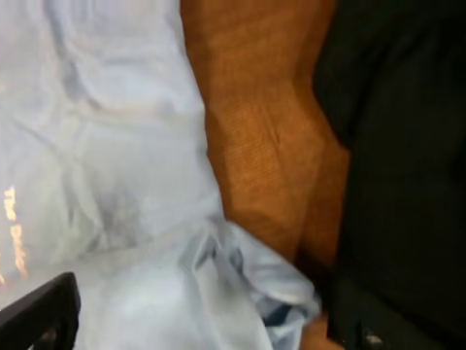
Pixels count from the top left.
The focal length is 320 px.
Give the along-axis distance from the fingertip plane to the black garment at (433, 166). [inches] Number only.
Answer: 2.4
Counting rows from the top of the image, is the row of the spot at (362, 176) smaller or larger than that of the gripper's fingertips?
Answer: smaller
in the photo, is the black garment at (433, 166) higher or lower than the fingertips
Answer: higher
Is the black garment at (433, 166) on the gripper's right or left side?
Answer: right
